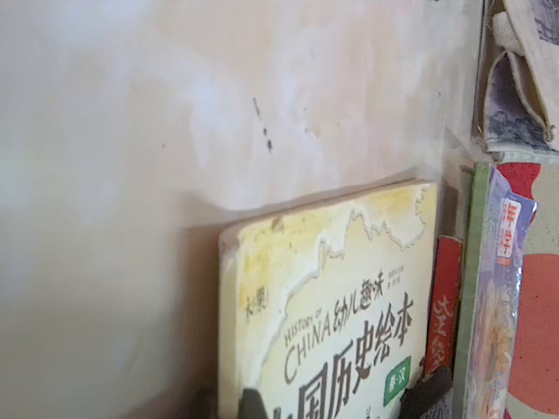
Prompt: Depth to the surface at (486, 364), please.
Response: Approx. 14.9 inches

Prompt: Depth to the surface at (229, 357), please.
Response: Approx. 3.7 inches

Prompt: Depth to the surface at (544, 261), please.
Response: Approx. 26.4 inches

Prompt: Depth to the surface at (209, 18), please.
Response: Approx. 3.3 inches

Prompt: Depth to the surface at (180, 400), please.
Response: Approx. 3.7 inches

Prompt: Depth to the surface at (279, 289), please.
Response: Approx. 4.3 inches

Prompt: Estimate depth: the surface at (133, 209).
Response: Approx. 2.9 inches

